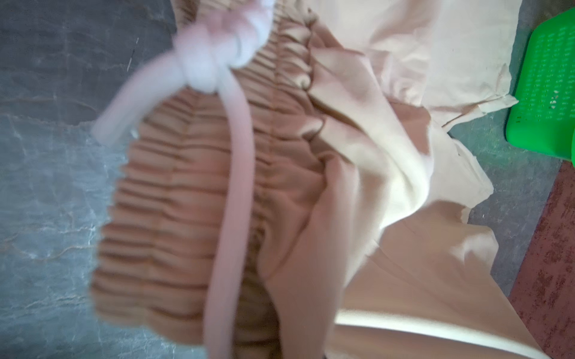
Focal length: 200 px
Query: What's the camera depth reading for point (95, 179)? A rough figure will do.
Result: About 161 millimetres.
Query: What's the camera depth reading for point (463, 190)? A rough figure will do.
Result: About 343 millimetres.
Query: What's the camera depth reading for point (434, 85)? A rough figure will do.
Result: About 285 millimetres.
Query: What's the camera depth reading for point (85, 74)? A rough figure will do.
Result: About 148 millimetres.
